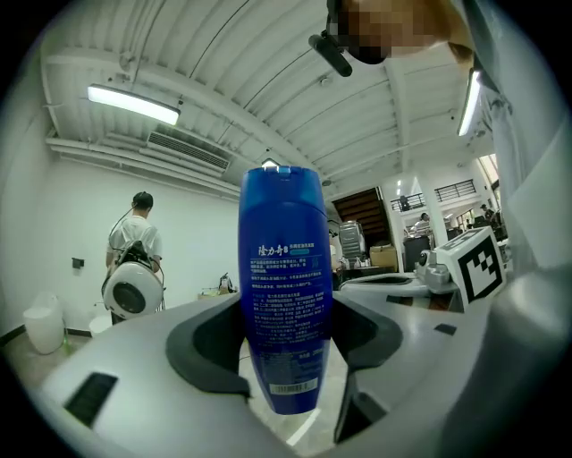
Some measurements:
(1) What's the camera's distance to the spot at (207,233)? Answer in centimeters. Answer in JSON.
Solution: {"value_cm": 221.1}
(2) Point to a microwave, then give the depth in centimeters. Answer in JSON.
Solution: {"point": null, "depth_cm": null}
